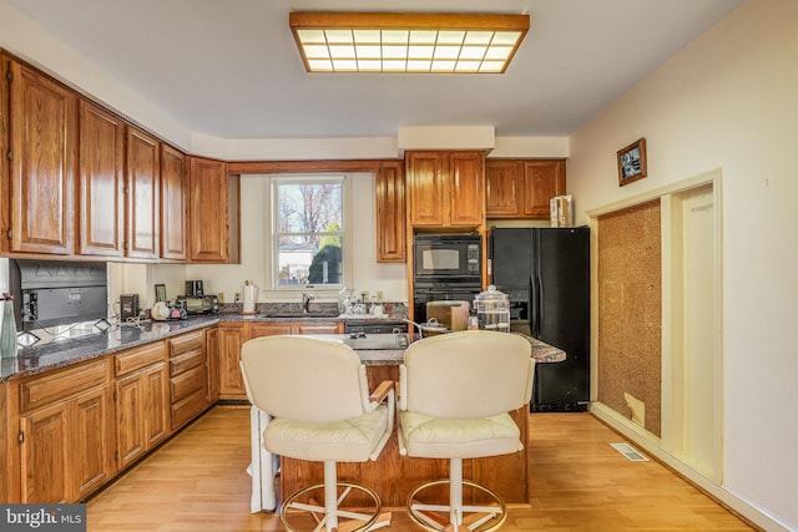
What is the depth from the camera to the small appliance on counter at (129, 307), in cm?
340.9
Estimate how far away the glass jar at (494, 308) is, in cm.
286.5
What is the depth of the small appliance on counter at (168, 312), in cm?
373.8
